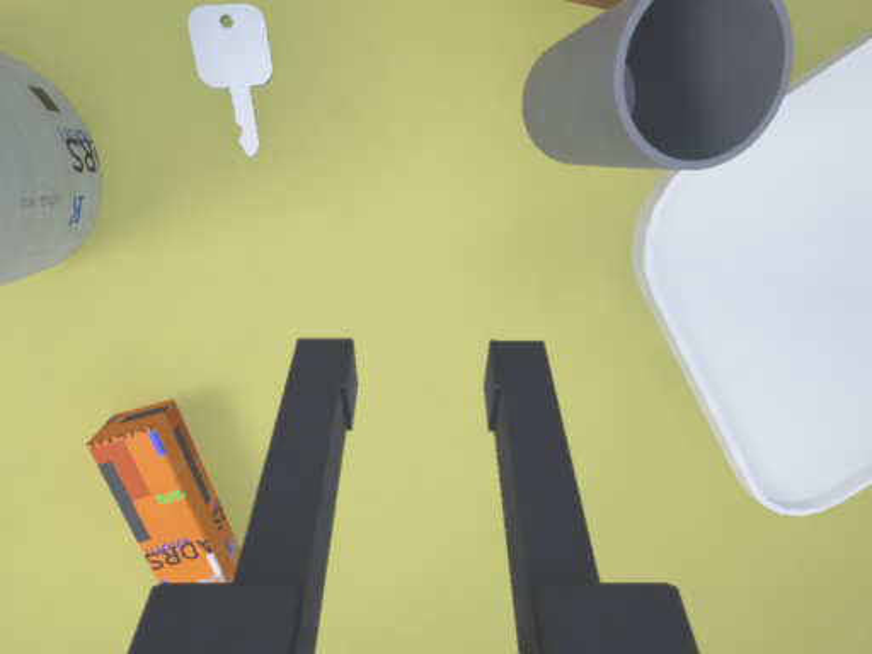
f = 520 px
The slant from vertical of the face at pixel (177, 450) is 0 degrees.
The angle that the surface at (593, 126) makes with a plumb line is 1 degree.
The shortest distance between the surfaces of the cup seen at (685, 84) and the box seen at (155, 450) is 17.1 centimeters.
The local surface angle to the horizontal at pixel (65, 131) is 90 degrees.
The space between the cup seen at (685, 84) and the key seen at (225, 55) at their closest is 8.8 centimeters.
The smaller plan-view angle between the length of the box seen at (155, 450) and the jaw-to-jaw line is 76 degrees.
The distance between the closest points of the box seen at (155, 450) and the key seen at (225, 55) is 9.9 centimeters.
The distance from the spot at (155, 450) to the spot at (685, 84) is 21.8 centimeters.
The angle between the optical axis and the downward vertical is 20 degrees.
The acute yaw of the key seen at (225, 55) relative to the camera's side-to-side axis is 85 degrees.
